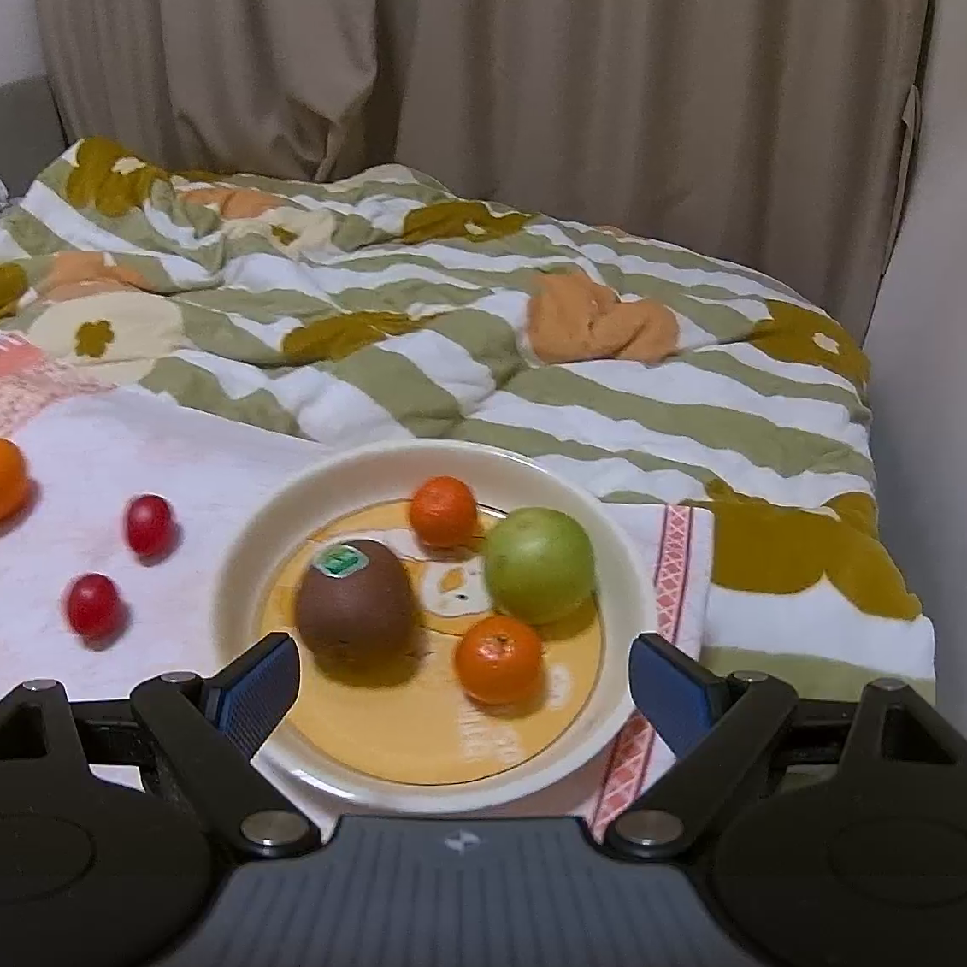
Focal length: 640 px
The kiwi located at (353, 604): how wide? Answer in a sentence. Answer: The width across the kiwi located at (353, 604) works out to 2.0 inches.
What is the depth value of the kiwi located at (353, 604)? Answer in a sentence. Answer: Along the camera's viewing axis, the kiwi located at (353, 604) is 10.1 inches out.
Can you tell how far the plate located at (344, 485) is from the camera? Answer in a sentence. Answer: The plate located at (344, 485) is at a depth of 13.3 inches.
